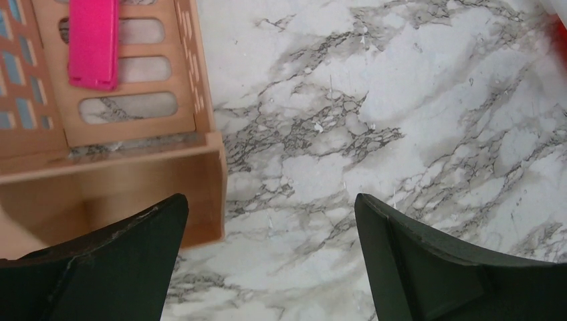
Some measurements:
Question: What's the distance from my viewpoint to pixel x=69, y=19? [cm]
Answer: 17.1

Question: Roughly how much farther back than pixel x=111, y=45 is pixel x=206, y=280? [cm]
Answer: 5.4

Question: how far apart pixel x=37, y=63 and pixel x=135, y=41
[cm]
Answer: 5.4

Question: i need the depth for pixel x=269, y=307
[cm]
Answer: 24.5

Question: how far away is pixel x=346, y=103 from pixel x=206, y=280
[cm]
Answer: 18.4

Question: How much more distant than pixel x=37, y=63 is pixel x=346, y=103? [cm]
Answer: 9.0

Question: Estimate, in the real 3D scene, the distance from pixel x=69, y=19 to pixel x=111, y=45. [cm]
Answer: 3.1

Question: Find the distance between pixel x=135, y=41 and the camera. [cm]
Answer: 18.4

